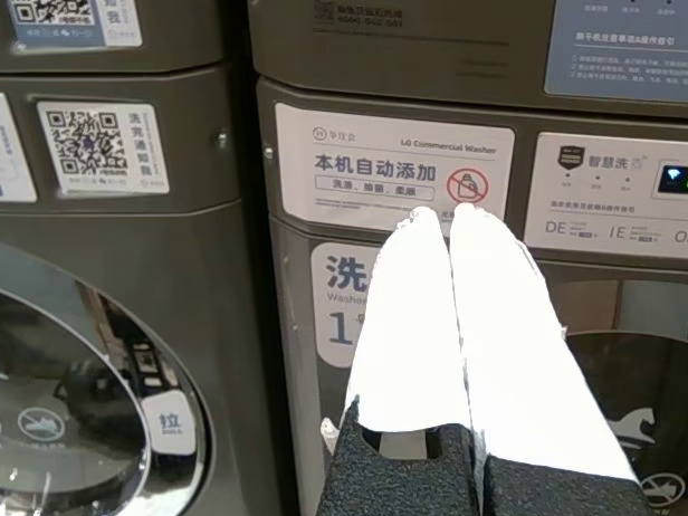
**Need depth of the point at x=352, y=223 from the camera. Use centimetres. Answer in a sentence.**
From the viewpoint of this photo, the point at x=352, y=223 is 62.4 centimetres away.

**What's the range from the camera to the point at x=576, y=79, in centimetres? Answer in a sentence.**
Measured from the camera, the point at x=576, y=79 is 50.5 centimetres away.

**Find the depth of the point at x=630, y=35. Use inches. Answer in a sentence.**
The depth of the point at x=630, y=35 is 18.9 inches.

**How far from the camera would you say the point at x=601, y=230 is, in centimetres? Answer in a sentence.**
The point at x=601, y=230 has a depth from the camera of 57.7 centimetres.

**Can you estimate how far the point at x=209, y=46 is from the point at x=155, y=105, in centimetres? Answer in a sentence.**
The direct distance between the point at x=155, y=105 and the point at x=209, y=46 works out to 6.6 centimetres.

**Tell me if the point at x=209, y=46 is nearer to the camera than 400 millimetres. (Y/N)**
N

